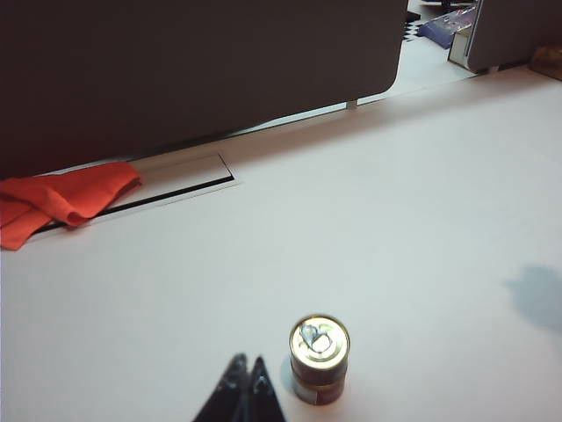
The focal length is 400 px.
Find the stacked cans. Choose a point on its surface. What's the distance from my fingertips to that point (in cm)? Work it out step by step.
Where the fingertips would meet: pixel (249, 372), depth ~ 9.5 cm
Stacked cans: pixel (318, 359), depth ~ 33.7 cm
Ahead = object depth - fingertip depth = 33.7 - 9.5 = 24.2 cm
Right of the fingertips ~ 3.4 cm
Down from the fingertips ~ 8.6 cm
Total distance = sqrt(ahead**2 + right**2 + down**2) = sqrt(24.2**2 + 3.4**2 + 8.6**2) = 25.9 cm
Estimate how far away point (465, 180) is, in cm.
65.2
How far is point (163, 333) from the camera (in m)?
0.447
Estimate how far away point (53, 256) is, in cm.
54.5
